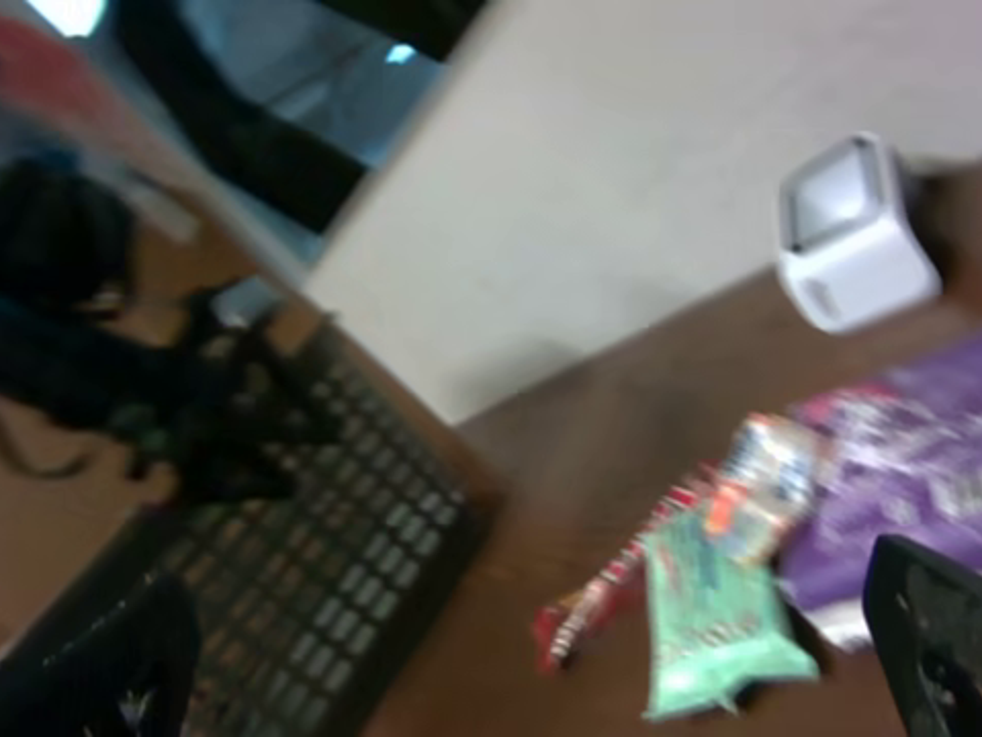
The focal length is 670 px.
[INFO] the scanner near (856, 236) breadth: 0.09 meters
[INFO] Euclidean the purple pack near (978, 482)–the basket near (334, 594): 0.52 meters
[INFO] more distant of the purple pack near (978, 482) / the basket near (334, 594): The basket
